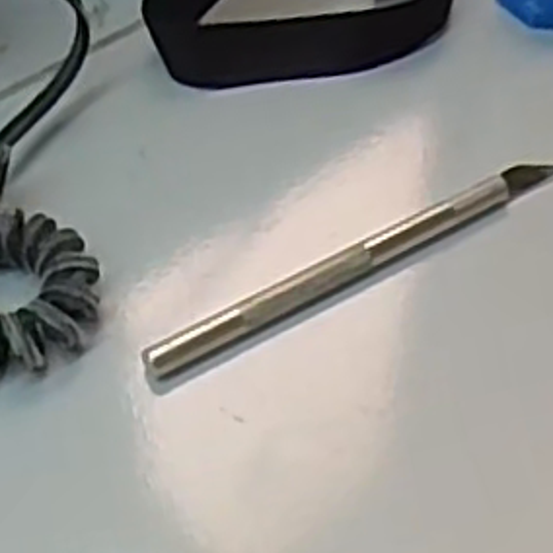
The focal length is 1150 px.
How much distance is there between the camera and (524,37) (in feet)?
1.279

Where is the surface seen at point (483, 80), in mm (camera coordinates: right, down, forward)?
(71, -67, 393)

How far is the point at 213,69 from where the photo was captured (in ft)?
1.214

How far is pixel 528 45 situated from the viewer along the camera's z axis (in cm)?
39.1

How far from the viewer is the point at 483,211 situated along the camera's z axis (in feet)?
1.075

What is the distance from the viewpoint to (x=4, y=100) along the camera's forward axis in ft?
1.189

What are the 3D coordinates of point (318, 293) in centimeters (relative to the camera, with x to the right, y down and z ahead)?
(1.1, 0.5, 30.9)

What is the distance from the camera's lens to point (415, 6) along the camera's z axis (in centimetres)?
39.2

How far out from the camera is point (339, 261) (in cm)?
31.3

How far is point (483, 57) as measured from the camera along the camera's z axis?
390 mm

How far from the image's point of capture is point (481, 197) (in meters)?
0.328
